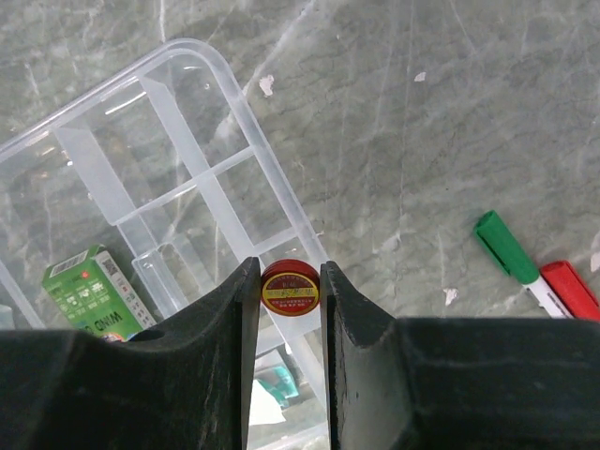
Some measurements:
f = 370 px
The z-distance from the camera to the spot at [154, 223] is 20cm.
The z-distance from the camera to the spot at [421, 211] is 19cm.
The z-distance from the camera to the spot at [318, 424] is 22cm.
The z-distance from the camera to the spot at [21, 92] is 20cm.
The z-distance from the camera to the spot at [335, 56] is 18cm.
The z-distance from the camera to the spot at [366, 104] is 19cm.
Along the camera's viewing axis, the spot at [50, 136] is 20cm out.
